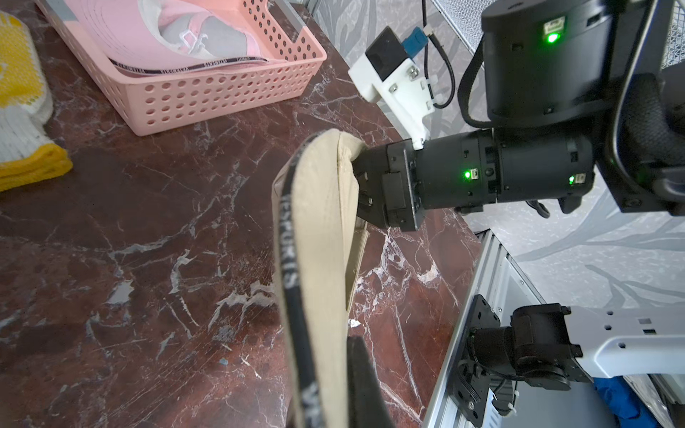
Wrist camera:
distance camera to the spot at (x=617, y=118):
13.1 centimetres
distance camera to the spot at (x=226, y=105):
32.3 centimetres
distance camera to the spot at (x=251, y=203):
31.2 centimetres
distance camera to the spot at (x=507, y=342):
35.9 centimetres
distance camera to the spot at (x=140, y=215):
24.3 centimetres
